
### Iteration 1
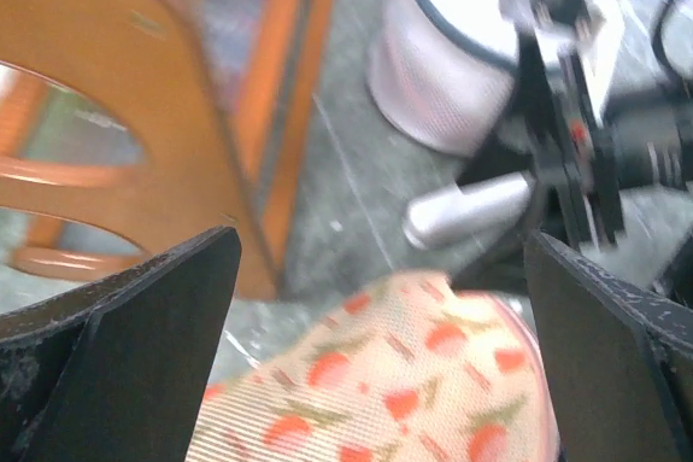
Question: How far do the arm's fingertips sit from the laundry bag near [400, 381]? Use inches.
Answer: 8.8 inches


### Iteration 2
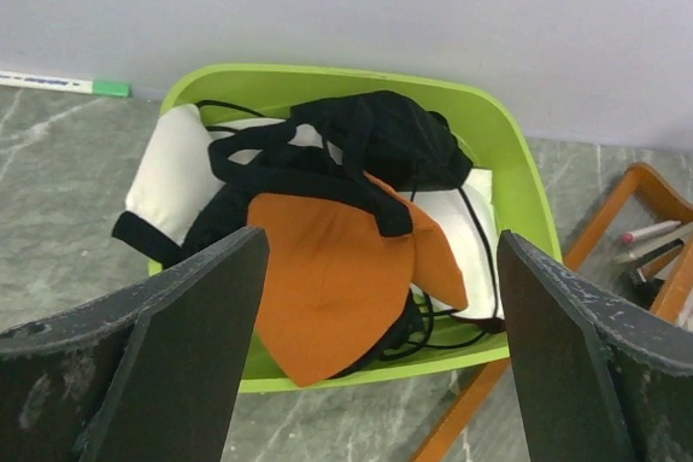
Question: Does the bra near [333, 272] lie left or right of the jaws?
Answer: Left

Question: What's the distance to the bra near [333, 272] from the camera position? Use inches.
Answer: 14.8 inches

